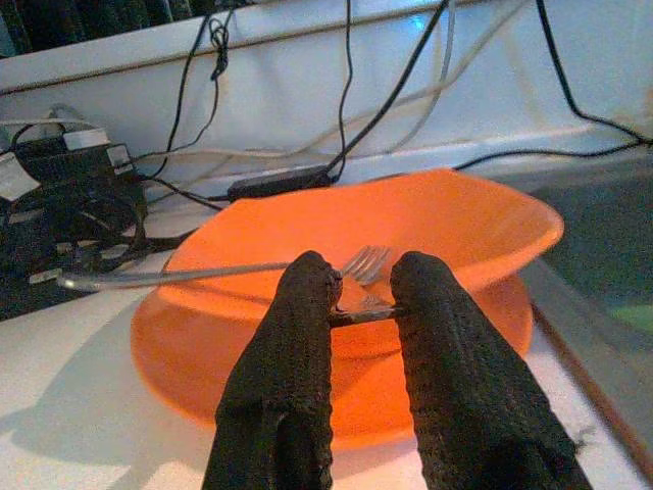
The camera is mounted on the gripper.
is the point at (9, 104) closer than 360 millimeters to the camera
No.
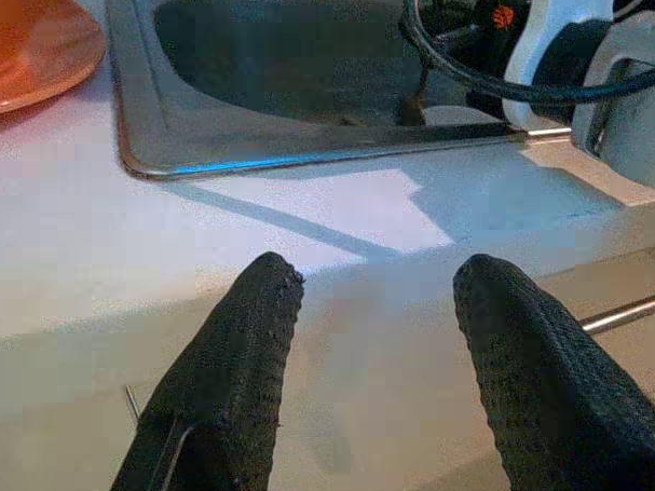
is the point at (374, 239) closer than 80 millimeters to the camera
No.
